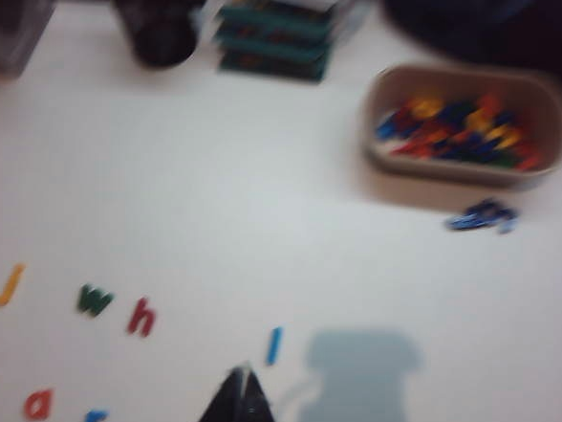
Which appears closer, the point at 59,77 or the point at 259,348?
the point at 259,348

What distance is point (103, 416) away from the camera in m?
0.382

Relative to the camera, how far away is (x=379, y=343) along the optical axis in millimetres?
389

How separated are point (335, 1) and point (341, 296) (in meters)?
0.312

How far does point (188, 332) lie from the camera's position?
0.407m

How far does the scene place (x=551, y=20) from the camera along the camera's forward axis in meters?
0.406

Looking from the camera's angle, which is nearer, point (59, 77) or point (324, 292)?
point (324, 292)

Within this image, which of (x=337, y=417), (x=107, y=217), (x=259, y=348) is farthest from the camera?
(x=107, y=217)

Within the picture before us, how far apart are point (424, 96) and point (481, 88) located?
5.5 cm

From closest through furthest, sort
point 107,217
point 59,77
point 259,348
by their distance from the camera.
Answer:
point 259,348, point 107,217, point 59,77

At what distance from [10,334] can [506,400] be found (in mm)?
453

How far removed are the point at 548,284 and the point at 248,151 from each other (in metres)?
0.321

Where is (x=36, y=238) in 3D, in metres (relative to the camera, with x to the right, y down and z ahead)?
(-0.257, 0.029, 0.462)

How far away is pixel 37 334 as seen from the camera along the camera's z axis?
0.418 meters

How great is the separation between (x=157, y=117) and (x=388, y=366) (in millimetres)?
369

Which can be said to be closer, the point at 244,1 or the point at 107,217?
the point at 107,217

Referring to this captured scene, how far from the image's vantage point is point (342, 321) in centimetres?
40.0

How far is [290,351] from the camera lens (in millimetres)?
393

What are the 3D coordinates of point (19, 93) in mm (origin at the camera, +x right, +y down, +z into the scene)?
(-327, -147, 549)

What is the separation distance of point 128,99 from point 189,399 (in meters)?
0.349

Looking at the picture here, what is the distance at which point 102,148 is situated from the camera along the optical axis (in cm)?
50.3

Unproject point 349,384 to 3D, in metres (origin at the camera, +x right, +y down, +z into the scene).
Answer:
(0.059, 0.150, 0.377)

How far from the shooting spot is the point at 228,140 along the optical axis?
0.492m
